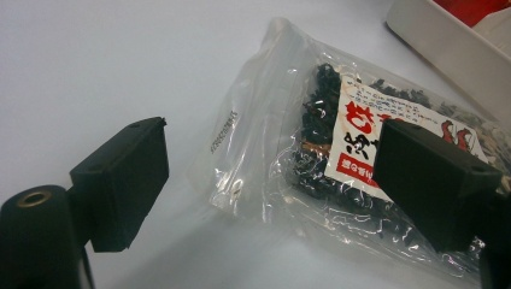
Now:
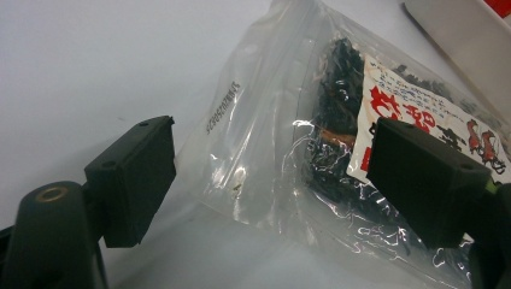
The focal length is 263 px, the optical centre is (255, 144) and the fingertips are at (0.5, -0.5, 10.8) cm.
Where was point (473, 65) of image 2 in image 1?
[455, 70]
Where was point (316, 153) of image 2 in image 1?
[297, 161]
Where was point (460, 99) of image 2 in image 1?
[439, 103]
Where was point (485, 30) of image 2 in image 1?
[458, 39]
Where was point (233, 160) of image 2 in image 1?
[233, 172]
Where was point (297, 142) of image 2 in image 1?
[280, 153]
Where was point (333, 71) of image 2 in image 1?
[315, 93]
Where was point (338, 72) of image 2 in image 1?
[317, 94]
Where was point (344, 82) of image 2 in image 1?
[322, 101]
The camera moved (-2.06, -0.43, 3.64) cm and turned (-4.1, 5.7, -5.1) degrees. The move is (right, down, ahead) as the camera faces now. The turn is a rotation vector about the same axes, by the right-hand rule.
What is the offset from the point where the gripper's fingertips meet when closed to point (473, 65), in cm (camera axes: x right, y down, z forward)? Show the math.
In image 1: (455, 70)
Lens distortion: small
Without the rotation = (455, 70) rotated by (4.1, -5.7, 5.1) degrees = (426, 71)
Disparity in x = 426 − 473 = -47 px
Pixels from centre = 426 − 255 = 171 px
Depth = (focal length × move right − pixels from centre × move ahead) ÷ disparity = (263 × (-2.06) − 171 × 3.64) ÷ (-47) = (-541.78 − 622.44) ÷ (-47) = -1164.22 ÷ (-47) = 24.8 cm
Right of the camera ≈ 20.8 cm
Down from the camera ≈ -7.6 cm
Offset = (right, down, depth) − fingertips = (20.8, -7.6, 24.8) − (0.5, -0.5, 10.8) = (20.3, -7.1, 14.0) cm
Would the fingertips close on that exact spot? no
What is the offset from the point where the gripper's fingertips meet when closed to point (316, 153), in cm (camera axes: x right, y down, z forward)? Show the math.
In image 1: (297, 161)
Lens distortion: small
Without the rotation = (297, 161) rotated by (4.1, -5.7, 5.1) degrees = (270, 145)
Disparity in x = 270 − 316 = -46 px
Pixels from centre = 270 − 255 = 15 px
Depth = (focal length × move right − pixels from centre × move ahead) ÷ disparity = (263 × (-2.06) − 15 × 3.64) ÷ (-46) = (-541.78 − 54.6) ÷ (-46) = -596.38 ÷ (-46) = 13.0 cm
Right of the camera = (x − centre x) × depth ÷ focal length = (316 − 255) × 13.0 ÷ 263 = 3.0 cm
Down from the camera = (y − centre y) × depth ÷ focal length = (153 − 144) × 13.0 ÷ 263 = 0.4 cm
Offset = (right, down, depth) − fingertips = (3.0, 0.4, 13.0) − (0.5, -0.5, 10.8) = (2.5, 0.9, 2.2) cm
Would the fingertips close on that exact spot? no
